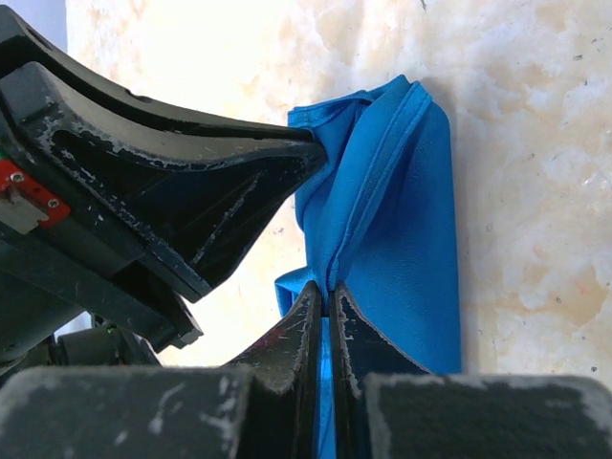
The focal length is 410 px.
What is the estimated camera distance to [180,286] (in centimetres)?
14.8

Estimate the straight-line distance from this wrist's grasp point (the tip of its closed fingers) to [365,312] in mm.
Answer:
29

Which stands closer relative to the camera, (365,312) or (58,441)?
(58,441)

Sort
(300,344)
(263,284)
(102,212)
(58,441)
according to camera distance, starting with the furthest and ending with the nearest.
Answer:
1. (263,284)
2. (102,212)
3. (300,344)
4. (58,441)

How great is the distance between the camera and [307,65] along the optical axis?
0.219 metres

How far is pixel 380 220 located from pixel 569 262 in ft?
0.219

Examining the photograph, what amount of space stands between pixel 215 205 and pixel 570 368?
135 mm

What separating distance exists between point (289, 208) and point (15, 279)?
147mm

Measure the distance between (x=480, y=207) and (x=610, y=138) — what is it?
0.157 ft

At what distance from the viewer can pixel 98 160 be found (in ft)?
0.358

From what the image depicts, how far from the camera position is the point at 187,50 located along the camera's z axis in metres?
0.320

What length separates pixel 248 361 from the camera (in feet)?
0.261

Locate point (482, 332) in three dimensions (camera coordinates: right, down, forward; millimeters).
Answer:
(70, 41, 157)

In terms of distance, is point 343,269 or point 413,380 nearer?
point 413,380

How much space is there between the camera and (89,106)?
10.6cm

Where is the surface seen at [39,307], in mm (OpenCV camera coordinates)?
(-77, 23, 125)

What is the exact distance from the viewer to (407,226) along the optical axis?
0.156m

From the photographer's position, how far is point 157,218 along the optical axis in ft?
0.432

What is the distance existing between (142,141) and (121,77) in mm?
379

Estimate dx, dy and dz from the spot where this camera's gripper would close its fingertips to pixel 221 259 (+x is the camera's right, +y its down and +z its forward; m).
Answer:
(-0.041, -0.010, 0.017)

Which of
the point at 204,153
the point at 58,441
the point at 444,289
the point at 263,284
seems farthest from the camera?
the point at 263,284

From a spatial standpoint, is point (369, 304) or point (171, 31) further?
point (171, 31)

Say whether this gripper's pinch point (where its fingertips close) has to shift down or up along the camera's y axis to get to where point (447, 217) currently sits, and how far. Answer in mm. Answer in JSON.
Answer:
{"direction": "up", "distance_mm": 26}

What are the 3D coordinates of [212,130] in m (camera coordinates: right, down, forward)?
(-0.035, -0.037, 0.160)

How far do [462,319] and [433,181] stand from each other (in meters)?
0.058

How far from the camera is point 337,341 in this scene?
0.091 metres

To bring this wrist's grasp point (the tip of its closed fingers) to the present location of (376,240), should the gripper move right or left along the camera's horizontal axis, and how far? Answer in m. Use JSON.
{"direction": "right", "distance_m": 0.020}
